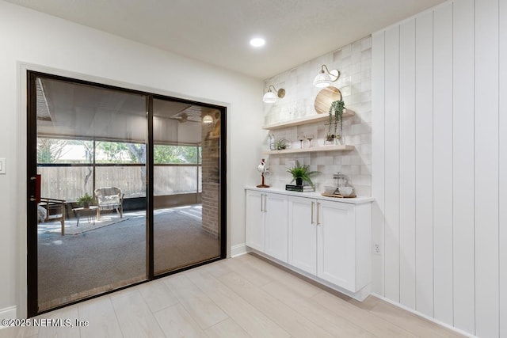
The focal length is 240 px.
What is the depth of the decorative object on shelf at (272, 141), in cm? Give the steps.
Edges: (272, 132), (272, 150)
True size ~ 25.8 cm
Size in pixels = 150 - 132 = 18 px
Distance from the camera = focal length * true size / size in pixels = 240 * 25.8 / 18 = 344.0 cm
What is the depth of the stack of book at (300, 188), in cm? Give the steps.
Edges: (285, 187), (315, 189)
True size ~ 36.0 cm
Size in pixels = sqrt((315 - 285)**2 + (189 - 187)**2) = 30 px
Distance from the camera = focal length * true size / size in pixels = 240 * 36.0 / 30 = 288.0 cm
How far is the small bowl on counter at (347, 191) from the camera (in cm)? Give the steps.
Edges: (338, 191), (354, 191)
True size ~ 15.6 cm
Size in pixels = 354 - 338 = 16 px
Distance from the camera = focal length * true size / size in pixels = 240 * 15.6 / 16 = 234.0 cm
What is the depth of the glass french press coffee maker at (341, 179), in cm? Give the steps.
Edges: (338, 172), (342, 187)
True size ~ 17.3 cm
Size in pixels = sqrt((342 - 338)**2 + (187 - 172)**2) = 16 px
Distance from the camera = focal length * true size / size in pixels = 240 * 17.3 / 16 = 259.5 cm
